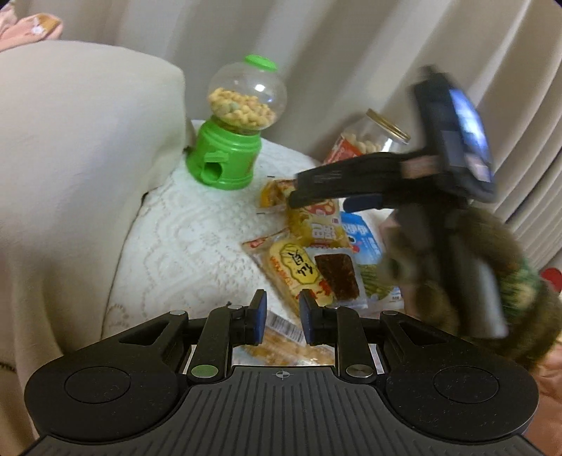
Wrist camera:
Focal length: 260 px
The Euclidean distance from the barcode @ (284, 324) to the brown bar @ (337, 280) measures 0.09 m.
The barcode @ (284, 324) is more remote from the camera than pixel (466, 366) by 0.13 m.
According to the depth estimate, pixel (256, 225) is 0.28 m from the camera.
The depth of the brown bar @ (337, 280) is 0.25 m.
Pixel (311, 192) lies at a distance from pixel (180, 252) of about 0.12 m.
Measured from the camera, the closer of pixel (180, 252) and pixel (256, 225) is pixel (180, 252).
